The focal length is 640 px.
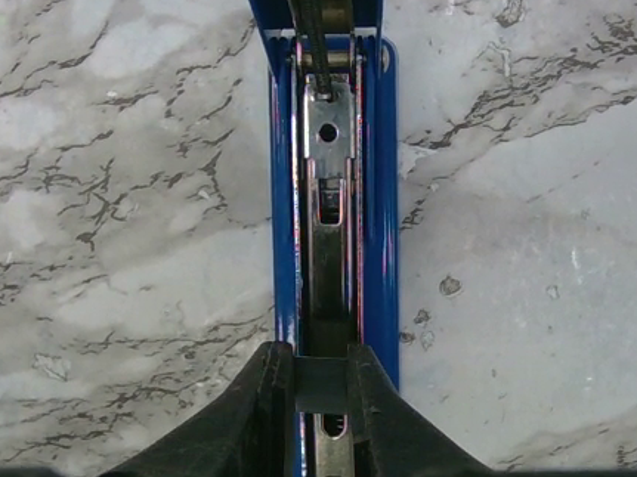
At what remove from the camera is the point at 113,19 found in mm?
170

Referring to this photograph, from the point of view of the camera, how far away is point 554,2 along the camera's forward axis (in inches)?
6.26

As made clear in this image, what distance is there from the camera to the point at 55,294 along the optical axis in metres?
0.189

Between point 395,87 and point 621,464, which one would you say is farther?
point 621,464

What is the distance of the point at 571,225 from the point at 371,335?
62 mm

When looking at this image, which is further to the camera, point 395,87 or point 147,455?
point 395,87

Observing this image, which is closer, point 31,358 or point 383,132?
point 383,132

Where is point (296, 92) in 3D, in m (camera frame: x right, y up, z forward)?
(-0.005, 0.032, 0.142)

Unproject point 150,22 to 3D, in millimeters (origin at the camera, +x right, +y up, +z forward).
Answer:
(-43, 55, 170)

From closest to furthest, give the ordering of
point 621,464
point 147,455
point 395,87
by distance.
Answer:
1. point 147,455
2. point 395,87
3. point 621,464

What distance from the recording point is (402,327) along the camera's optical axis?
0.597 feet

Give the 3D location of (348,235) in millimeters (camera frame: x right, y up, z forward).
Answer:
(7, 1, 148)

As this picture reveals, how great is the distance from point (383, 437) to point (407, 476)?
0.050ft

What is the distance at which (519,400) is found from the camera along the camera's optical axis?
0.602 ft

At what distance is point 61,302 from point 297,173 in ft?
0.294

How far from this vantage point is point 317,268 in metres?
0.148

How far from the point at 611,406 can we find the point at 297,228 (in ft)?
0.358

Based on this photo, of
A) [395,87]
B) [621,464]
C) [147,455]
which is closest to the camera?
[147,455]

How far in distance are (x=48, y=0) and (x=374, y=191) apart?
0.097 m

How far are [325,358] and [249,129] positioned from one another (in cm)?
6.6

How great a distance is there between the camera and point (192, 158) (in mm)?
176

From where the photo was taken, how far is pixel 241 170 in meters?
0.176

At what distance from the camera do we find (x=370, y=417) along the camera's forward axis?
0.096 metres
